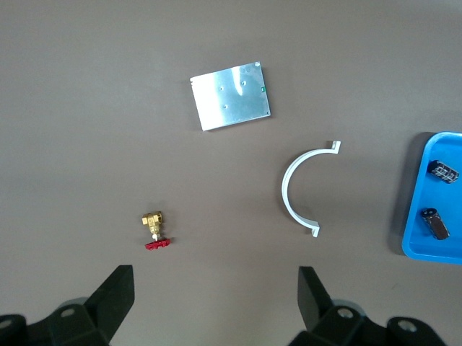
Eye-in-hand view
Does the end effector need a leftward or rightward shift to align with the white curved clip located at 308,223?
Right.
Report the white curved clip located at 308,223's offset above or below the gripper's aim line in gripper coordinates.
2.8 inches down.
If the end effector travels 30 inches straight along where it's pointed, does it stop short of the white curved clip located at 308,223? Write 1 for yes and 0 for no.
0
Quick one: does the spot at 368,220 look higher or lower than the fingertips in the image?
Higher.
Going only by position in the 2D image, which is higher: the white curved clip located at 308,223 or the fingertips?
The white curved clip located at 308,223.
